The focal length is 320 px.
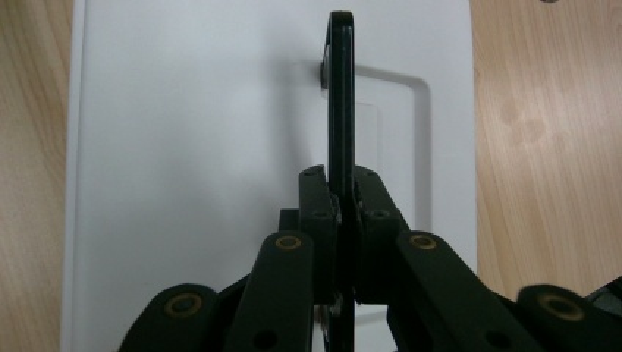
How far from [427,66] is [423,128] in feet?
0.129

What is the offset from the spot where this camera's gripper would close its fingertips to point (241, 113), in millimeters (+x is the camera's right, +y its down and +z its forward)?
(-45, -39, 55)

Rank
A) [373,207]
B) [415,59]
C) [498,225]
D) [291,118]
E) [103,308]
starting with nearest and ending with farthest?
[373,207]
[103,308]
[291,118]
[415,59]
[498,225]

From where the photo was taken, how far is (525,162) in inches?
9.07

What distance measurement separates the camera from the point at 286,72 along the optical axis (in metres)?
0.175

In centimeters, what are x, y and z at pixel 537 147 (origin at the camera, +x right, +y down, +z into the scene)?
(16.8, -2.1, 23.4)

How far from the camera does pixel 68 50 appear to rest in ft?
0.486

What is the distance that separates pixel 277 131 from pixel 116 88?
3.06 inches

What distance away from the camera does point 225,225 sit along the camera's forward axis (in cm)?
16.5

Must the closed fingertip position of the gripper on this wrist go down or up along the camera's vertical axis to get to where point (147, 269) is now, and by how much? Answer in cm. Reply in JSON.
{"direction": "down", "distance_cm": 3.7}

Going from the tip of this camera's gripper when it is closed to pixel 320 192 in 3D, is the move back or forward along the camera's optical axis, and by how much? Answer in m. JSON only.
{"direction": "back", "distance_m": 0.022}

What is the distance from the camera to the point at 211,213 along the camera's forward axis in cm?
16.3

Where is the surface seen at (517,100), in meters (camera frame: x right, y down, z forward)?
(0.149, -0.054, 0.228)

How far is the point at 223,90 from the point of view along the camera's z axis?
16.5 centimetres

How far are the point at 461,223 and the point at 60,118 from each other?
23.4 centimetres

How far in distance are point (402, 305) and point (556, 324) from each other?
2.8 centimetres

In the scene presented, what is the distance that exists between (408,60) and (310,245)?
0.166 metres

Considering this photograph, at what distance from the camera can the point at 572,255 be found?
0.245 m

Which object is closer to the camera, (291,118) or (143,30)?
(143,30)

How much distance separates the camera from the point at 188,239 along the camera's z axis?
0.521 feet

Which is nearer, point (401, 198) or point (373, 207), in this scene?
point (373, 207)

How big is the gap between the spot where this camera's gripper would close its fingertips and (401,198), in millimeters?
100

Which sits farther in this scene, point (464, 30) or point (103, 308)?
point (464, 30)

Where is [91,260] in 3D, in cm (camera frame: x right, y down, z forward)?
(-9.5, 3.7, 13.7)

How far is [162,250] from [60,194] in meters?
0.053

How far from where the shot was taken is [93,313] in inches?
5.38

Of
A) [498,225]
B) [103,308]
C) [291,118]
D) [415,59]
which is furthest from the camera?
[498,225]
